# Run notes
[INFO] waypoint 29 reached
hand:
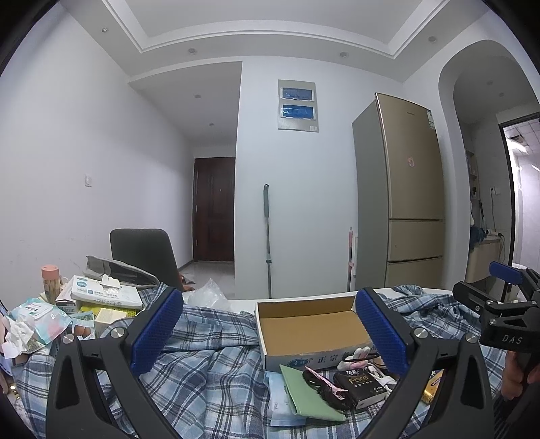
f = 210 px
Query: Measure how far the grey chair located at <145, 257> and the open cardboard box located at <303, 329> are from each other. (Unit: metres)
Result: Estimated: 0.825 meters.
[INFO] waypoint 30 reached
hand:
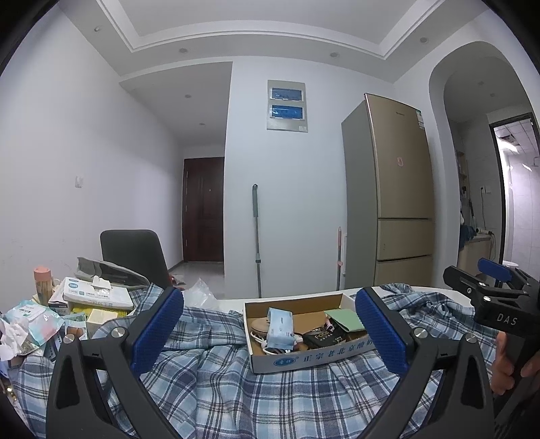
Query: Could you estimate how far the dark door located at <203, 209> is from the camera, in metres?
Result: About 4.017 meters.
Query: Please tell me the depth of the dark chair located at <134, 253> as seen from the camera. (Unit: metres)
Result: That's 0.832 meters.
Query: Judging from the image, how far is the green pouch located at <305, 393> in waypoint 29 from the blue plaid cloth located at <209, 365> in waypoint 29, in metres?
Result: Close to 0.151 meters.
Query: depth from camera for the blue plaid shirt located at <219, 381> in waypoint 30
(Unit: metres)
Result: Around 0.207 meters.
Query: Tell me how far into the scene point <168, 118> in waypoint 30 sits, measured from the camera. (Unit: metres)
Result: About 2.542 meters from the camera.
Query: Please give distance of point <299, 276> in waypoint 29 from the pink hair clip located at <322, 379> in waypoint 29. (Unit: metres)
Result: approx 1.335 meters
